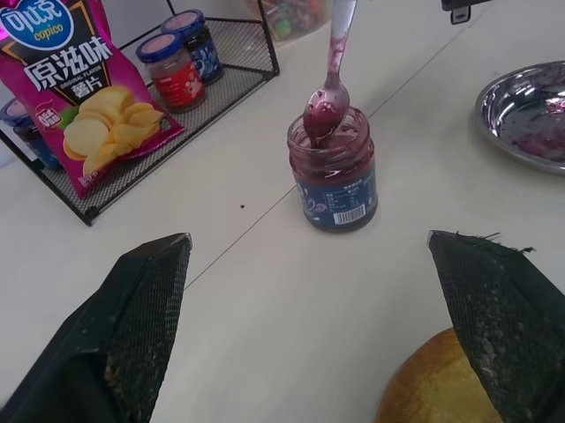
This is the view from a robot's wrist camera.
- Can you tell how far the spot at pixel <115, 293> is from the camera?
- approximately 6.6 cm
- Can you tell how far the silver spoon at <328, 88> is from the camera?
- approximately 20.6 cm
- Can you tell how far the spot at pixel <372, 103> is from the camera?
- approximately 37.1 cm
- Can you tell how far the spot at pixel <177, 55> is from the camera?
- approximately 41.1 cm
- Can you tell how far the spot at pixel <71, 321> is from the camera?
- approximately 6.1 cm
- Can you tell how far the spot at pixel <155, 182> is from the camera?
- approximately 37.0 cm
